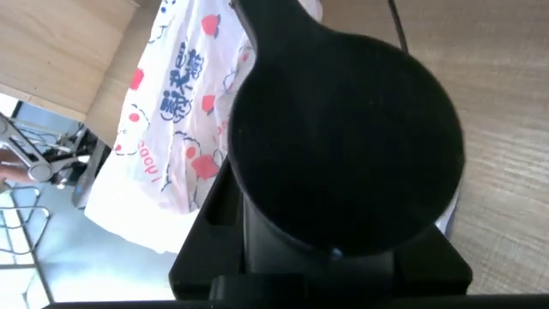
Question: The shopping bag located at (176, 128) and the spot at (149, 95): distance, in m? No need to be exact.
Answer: 0.06 m

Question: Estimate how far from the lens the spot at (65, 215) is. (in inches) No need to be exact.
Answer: 89 in

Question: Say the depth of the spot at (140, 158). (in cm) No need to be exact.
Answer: 33 cm

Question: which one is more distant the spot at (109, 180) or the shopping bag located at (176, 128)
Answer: The shopping bag located at (176, 128)

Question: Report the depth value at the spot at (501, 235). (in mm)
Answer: 188 mm

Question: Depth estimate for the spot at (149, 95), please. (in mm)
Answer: 333 mm

